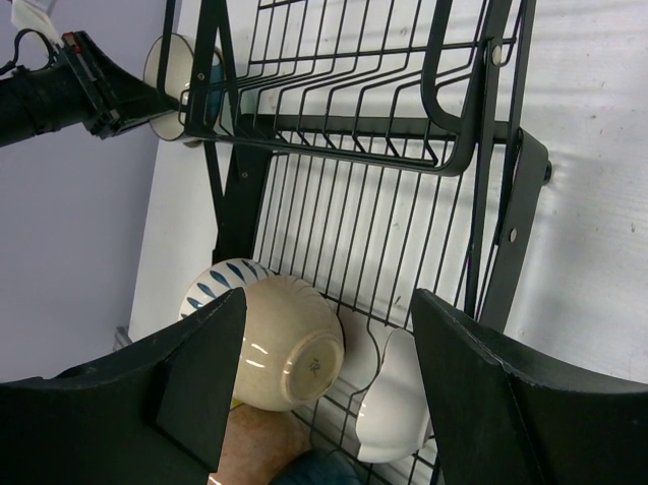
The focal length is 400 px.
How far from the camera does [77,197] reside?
66.0cm

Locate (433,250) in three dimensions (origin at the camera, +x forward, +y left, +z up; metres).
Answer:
(0.321, -0.088, -0.007)

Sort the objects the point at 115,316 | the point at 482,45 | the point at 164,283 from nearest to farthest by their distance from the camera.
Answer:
the point at 482,45 < the point at 164,283 < the point at 115,316

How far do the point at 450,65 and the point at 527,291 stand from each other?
185 millimetres

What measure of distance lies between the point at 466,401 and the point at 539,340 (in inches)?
8.29

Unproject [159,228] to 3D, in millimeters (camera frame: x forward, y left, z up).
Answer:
(694, 284, 24)

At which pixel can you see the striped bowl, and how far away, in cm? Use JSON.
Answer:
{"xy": [217, 284], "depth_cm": 36.0}

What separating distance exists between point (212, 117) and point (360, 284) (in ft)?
0.669

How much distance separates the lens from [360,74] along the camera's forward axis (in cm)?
37.6

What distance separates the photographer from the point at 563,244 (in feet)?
0.840

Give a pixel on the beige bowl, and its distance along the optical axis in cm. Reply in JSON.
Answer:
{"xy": [288, 346], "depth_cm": 29.4}

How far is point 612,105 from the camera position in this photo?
0.786ft

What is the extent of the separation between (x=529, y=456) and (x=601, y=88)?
0.867 ft

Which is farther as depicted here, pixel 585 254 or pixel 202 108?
pixel 202 108

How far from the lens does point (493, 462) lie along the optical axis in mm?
74

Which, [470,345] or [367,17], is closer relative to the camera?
[470,345]

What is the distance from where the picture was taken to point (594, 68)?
0.812 feet

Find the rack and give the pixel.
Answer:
(405, 152)

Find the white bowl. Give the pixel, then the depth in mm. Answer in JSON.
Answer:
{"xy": [400, 401], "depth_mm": 253}

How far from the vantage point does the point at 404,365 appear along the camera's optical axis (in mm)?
261

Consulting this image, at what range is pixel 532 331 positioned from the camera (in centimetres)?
26.7
